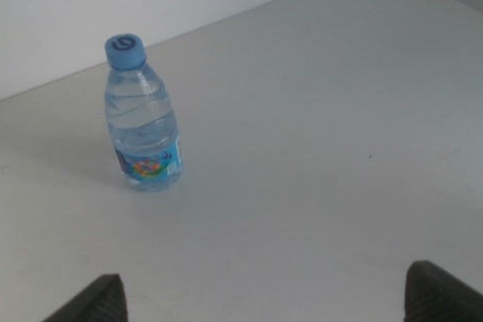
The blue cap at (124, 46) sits 38.2 cm from the camera.
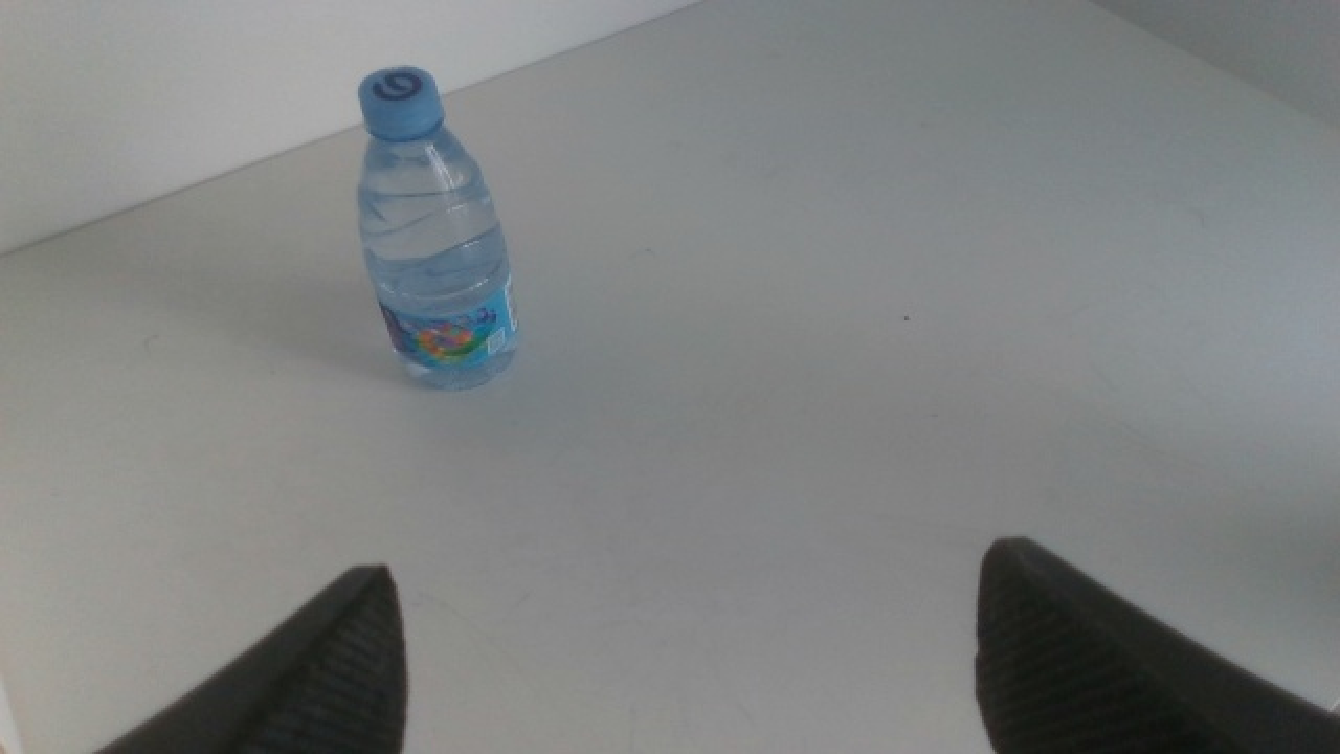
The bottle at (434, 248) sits 41.1 cm from the camera.
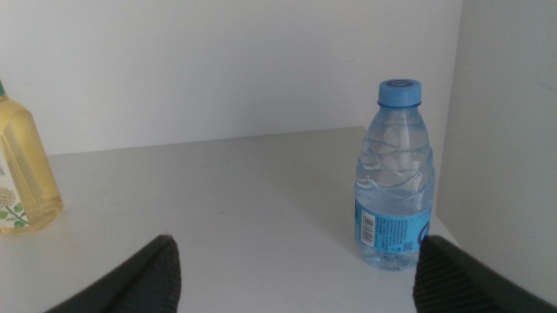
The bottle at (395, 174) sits 31.5 cm from the camera.
